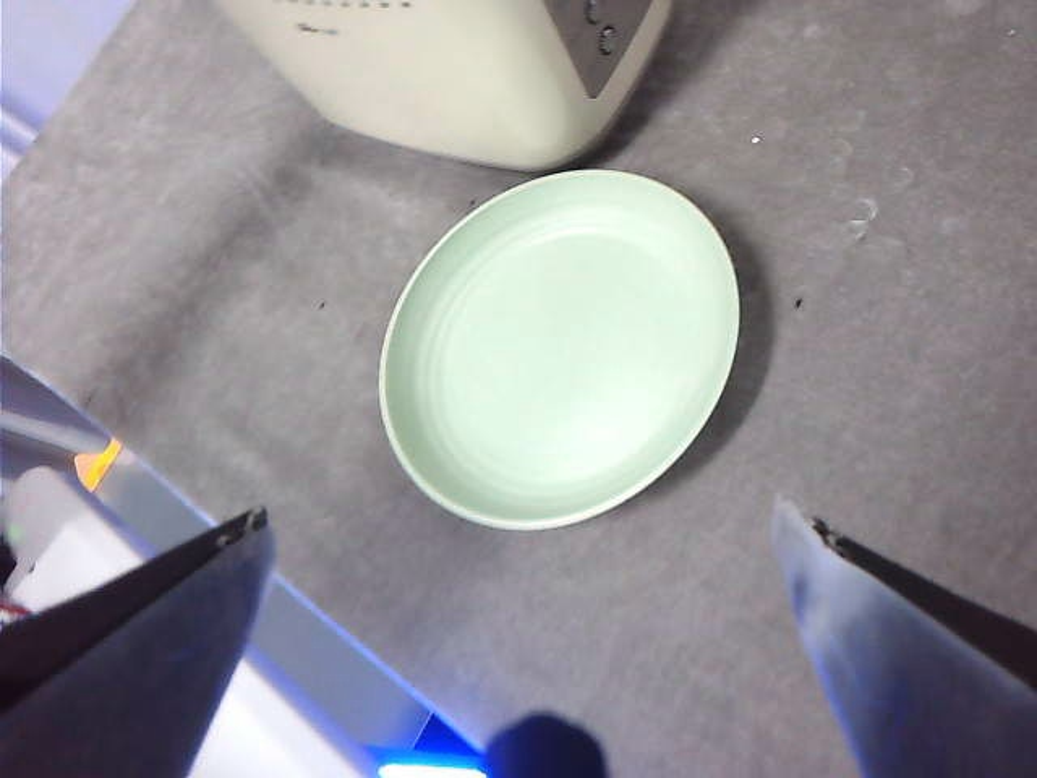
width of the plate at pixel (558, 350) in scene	196 mm.
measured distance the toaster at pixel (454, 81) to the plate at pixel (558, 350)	146 mm.
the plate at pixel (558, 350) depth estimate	390 mm.
